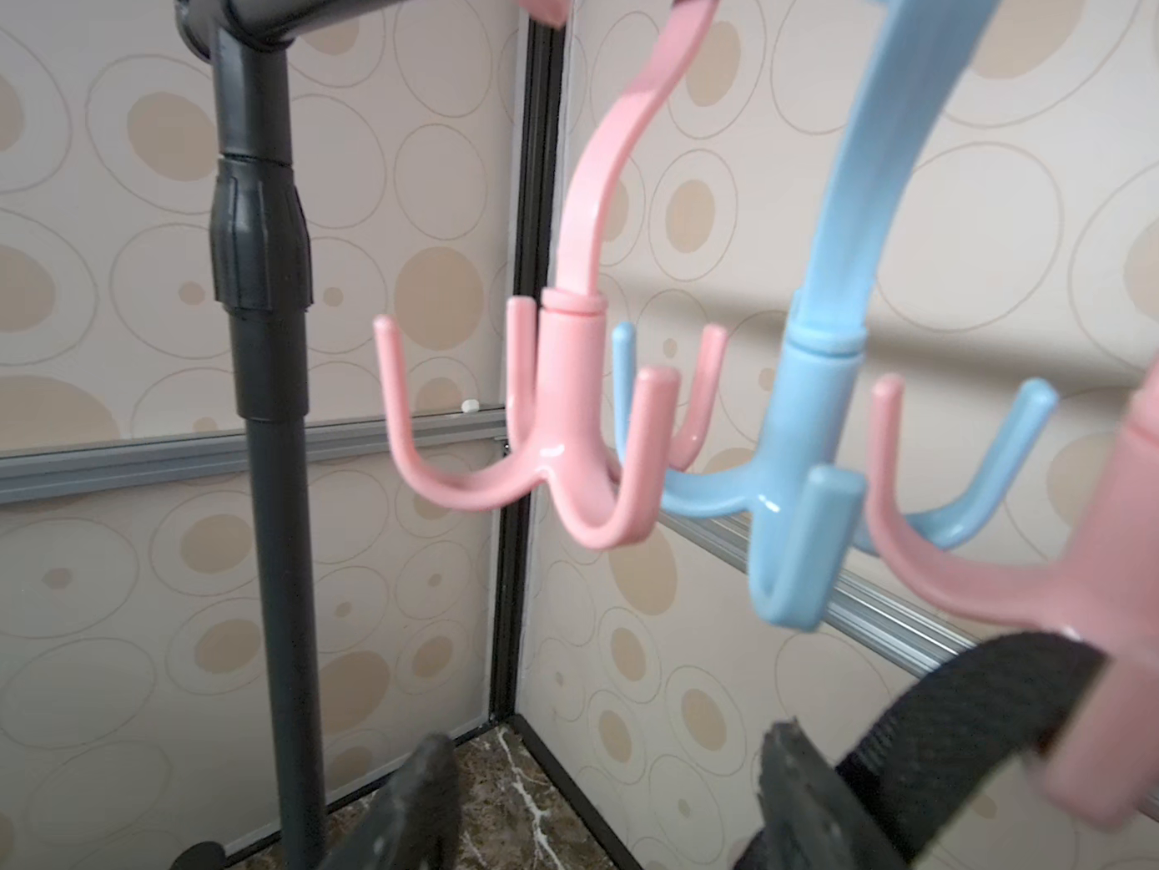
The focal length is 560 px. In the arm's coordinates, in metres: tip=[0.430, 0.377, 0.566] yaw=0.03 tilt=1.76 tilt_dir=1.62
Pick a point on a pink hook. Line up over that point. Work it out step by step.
Pink hook: at (571, 376)
Where the gripper would land: (612, 757)
Error right in the picture ≈ -0.014 m
Error up in the picture ≈ 0.023 m
Picture right, in the arm's axes = (cos(yaw), sin(yaw)) = (cos(0.03), sin(0.03)) = (1.000, 0.030)
Picture up, in the arm's axes = (-sin(yaw), cos(yaw)) = (-0.030, 1.000)
Move = error right × picture right + error up × picture up = -0.014 × (1.000, 0.030) + 0.023 × (-0.030, 1.000) = (-0.015, 0.023) m
Target = tip + move = (0.430, 0.377) + (-0.015, 0.023) = (0.415, 0.400) m
Length of the move = √((-0.015)² + 0.023²) = 0.027 m
Lined up before moving (within 0.02 m)? 0.027 ≥ 0.02, so no
